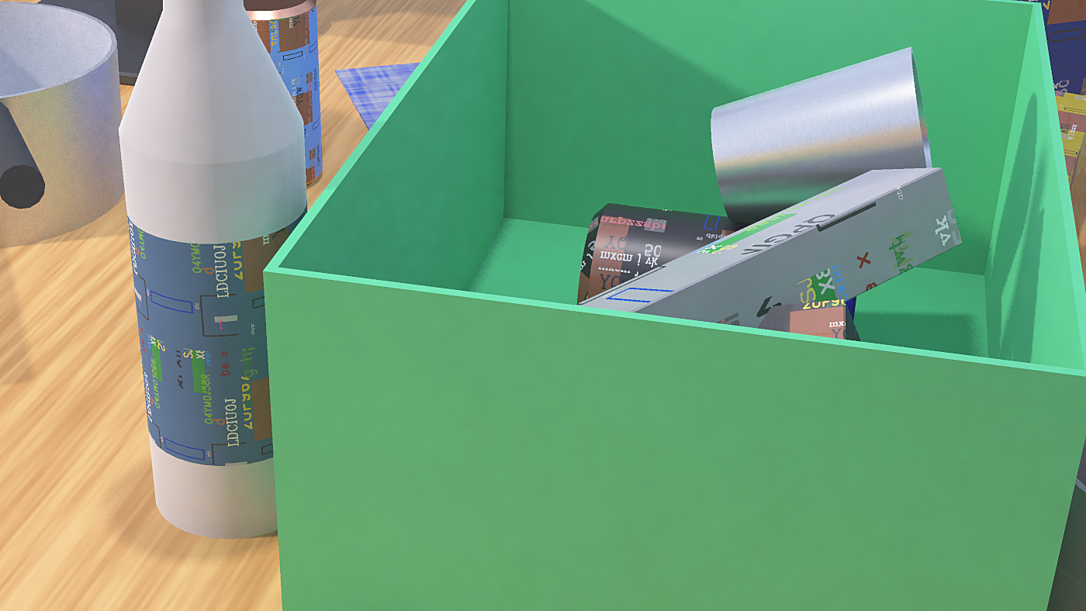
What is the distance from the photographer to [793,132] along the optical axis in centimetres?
81.7

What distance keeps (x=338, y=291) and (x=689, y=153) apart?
0.419 metres

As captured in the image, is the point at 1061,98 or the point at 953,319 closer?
the point at 953,319

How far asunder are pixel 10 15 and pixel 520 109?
35.1 cm

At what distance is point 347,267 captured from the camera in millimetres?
722

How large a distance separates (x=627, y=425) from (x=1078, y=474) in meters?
0.229

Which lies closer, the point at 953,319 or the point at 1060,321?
the point at 1060,321

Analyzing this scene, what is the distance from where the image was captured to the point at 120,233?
3.356ft

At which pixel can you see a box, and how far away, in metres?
[803, 253], 0.702 metres

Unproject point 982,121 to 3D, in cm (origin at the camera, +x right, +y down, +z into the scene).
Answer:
(24.8, -10.4, 95.5)

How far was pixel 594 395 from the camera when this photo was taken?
0.623 metres

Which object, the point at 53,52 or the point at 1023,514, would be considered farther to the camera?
the point at 53,52

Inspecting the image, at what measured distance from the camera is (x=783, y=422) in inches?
24.09

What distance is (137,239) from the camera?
706mm

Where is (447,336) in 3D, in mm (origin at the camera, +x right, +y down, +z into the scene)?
(-35, 11, 624)

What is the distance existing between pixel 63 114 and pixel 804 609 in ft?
1.827

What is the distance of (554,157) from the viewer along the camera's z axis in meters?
1.020

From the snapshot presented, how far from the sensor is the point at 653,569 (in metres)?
0.656
